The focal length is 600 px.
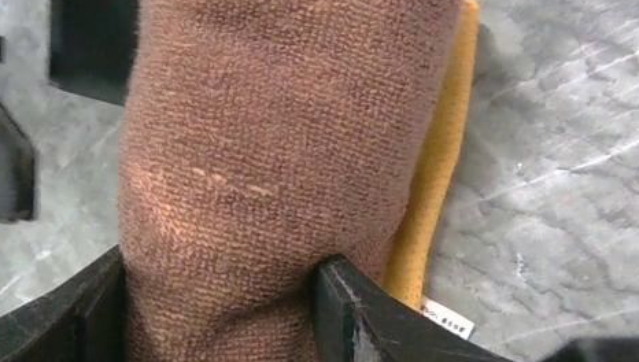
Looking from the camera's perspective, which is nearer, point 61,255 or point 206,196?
point 206,196

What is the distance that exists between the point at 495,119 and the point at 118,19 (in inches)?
4.39

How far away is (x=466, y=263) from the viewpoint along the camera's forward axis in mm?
158

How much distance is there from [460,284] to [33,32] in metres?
0.214

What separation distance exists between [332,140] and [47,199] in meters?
0.175

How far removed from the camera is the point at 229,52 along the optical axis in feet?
0.371

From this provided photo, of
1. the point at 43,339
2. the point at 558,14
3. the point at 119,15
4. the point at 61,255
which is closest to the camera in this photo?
the point at 43,339

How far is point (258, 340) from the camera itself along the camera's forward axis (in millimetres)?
121

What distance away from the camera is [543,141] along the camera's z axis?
15.1 cm

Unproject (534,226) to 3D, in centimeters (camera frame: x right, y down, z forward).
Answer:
(5.1, 1.1, 15.1)

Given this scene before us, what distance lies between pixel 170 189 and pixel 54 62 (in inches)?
3.99

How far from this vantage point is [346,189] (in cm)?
12.1

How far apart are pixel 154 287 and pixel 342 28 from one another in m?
0.063

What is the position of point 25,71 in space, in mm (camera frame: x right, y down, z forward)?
(-135, -50, 258)

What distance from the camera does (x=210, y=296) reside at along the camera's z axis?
0.115 metres

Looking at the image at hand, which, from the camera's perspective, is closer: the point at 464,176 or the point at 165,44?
the point at 165,44

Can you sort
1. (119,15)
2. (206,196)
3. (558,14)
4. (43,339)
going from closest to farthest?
1. (43,339)
2. (206,196)
3. (558,14)
4. (119,15)

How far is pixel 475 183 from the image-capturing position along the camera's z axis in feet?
0.521

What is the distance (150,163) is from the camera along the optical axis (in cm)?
11.5

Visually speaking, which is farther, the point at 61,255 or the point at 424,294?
the point at 61,255

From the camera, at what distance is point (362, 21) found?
11.6 centimetres

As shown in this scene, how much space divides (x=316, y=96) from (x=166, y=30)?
3.2cm

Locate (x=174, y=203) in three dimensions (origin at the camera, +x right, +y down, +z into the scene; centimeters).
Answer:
(-2.8, 0.4, 11.3)
